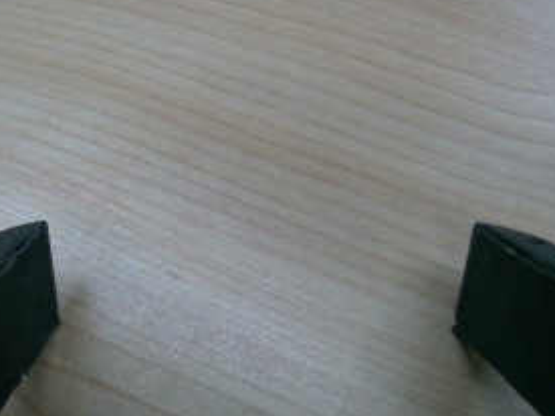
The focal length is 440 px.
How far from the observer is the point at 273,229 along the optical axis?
10.7 centimetres

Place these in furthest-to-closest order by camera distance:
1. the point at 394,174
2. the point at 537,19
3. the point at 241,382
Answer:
the point at 537,19
the point at 394,174
the point at 241,382

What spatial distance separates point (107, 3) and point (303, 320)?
119mm

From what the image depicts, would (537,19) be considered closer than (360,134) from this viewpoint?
No

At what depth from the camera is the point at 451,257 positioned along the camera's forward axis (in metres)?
0.109

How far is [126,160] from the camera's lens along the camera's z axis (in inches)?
4.39

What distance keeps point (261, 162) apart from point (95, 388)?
6.6 cm

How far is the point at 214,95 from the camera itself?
0.125 metres

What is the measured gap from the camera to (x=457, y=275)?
0.108 metres

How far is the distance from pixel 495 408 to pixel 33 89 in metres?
0.139

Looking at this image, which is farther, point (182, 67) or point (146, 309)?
point (182, 67)

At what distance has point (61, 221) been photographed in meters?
0.101

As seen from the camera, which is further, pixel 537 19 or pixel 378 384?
pixel 537 19

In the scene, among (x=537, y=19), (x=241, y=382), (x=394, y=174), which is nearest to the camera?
(x=241, y=382)

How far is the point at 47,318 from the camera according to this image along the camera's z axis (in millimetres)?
85

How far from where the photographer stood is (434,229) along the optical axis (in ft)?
0.370

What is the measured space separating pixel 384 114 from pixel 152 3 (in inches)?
3.28

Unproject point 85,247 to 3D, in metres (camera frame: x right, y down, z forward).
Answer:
(-0.045, 0.009, 0.099)

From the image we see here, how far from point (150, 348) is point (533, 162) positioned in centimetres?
10.9

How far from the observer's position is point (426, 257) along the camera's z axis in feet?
0.357

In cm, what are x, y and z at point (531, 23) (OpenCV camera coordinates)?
(8.1, -5.9, 15.3)

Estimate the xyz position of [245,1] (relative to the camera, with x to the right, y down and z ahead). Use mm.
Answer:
(-11, -69, 146)

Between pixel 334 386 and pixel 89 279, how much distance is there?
58 mm
